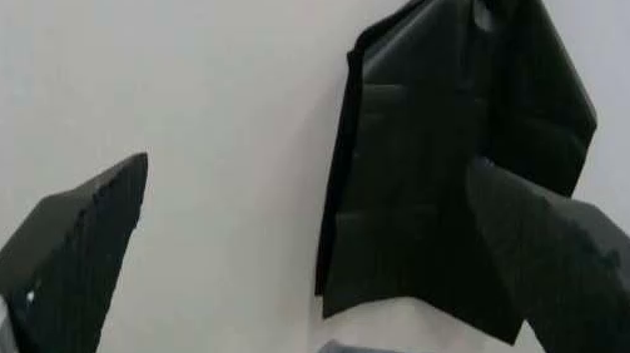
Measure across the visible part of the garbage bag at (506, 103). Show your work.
Real span ~ 29.1 cm
Edges: (348, 78), (596, 118)
Span in pixels = sqrt((596 - 348)**2 + (118 - 78)**2) = 251 px
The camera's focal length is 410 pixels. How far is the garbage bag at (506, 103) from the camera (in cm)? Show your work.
Distance from the camera = focal length * real span / span in pixels = 410 * 29.1 / 251 = 47.5 cm
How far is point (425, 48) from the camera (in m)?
0.46
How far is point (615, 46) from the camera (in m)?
0.52
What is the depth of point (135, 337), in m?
0.58
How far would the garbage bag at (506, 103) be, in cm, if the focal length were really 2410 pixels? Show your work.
Distance from the camera = focal length * real span / span in pixels = 2410 * 29.1 / 251 = 279.4 cm
